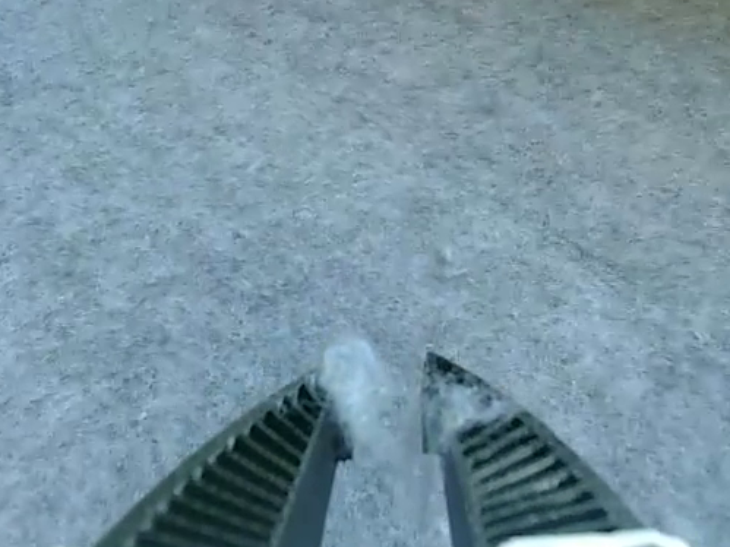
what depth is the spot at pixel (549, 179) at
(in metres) 0.252m
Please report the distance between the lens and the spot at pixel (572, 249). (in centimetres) 23.2cm
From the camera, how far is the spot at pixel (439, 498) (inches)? 7.4in
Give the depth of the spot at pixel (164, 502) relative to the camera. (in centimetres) 9.2cm
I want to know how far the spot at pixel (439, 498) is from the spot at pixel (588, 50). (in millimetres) 211mm
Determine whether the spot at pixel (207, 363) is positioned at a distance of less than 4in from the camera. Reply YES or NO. NO
